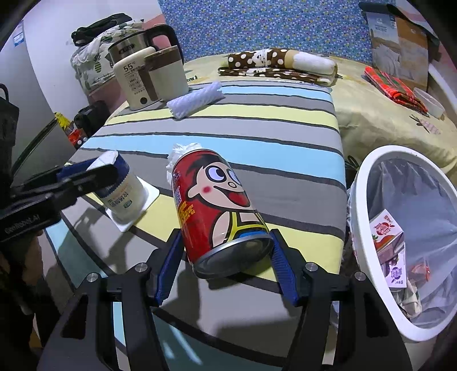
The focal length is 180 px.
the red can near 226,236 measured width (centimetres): 4.4
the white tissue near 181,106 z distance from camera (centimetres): 27.4
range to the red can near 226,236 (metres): 0.085
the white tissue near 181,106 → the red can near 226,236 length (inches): 10.4
